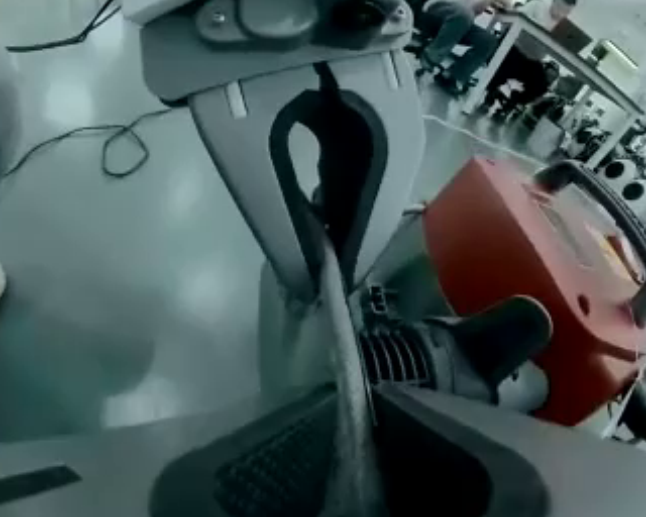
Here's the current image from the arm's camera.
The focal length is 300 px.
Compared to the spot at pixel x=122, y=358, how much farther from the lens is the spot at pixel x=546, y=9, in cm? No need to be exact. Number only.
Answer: 104
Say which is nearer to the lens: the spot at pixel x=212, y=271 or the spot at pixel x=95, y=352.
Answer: spot at pixel x=95, y=352
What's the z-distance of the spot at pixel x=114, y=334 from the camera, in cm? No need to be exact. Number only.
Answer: 45
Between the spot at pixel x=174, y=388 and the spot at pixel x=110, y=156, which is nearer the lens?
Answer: spot at pixel x=174, y=388
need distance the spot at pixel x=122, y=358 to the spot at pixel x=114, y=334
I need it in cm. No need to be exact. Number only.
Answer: 4
